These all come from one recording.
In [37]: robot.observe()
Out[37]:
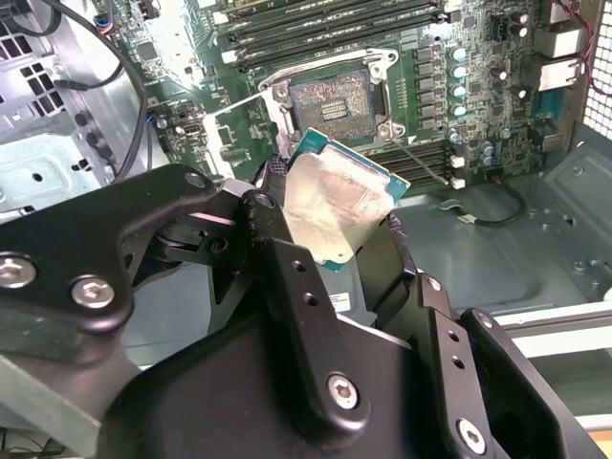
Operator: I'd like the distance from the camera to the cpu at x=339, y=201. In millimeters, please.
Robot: 140
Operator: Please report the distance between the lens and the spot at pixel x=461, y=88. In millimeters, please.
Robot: 271
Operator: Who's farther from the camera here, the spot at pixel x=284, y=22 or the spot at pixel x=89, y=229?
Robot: spot at pixel x=284, y=22
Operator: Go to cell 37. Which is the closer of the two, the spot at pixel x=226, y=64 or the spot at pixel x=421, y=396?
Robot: spot at pixel x=421, y=396
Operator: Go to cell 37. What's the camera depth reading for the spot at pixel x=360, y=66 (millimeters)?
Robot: 269
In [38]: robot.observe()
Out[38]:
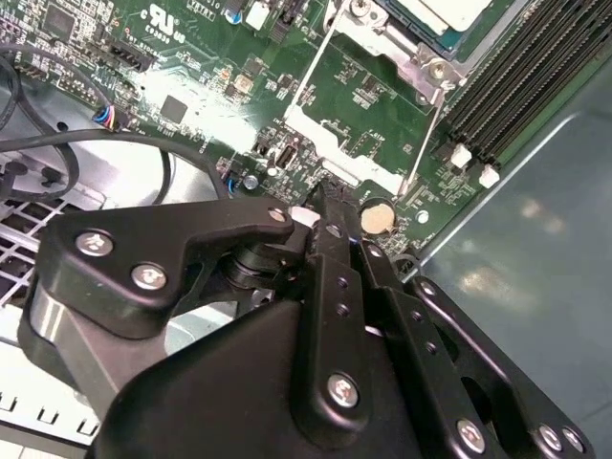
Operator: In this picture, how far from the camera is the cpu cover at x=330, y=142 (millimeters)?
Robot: 150
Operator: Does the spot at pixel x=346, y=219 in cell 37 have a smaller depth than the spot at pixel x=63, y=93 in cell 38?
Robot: Yes
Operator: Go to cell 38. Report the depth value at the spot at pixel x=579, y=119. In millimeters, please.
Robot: 180
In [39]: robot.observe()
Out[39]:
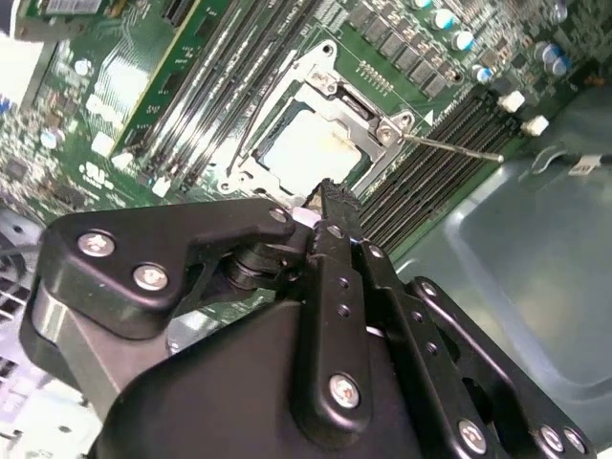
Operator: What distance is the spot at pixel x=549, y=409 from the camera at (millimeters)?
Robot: 88
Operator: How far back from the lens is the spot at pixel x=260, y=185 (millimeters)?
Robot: 219
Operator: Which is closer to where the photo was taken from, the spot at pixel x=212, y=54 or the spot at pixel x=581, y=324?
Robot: spot at pixel x=581, y=324
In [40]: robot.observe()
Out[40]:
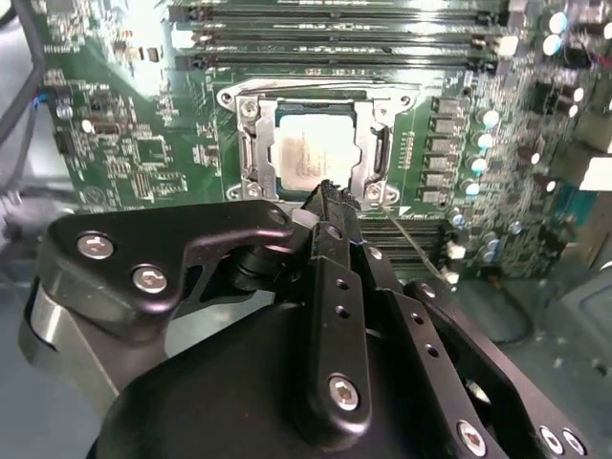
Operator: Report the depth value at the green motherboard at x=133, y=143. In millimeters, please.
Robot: 211
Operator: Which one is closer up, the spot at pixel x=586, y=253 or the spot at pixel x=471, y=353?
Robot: spot at pixel x=471, y=353
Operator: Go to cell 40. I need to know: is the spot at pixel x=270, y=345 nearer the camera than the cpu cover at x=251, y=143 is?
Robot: Yes
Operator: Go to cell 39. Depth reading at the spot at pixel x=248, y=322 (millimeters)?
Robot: 76
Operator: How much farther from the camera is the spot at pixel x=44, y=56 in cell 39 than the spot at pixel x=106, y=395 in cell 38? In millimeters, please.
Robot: 125
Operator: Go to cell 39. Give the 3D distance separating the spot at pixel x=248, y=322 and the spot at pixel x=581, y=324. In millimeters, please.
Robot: 133
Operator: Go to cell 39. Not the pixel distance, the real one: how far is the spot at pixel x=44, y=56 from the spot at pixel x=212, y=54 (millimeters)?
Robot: 83
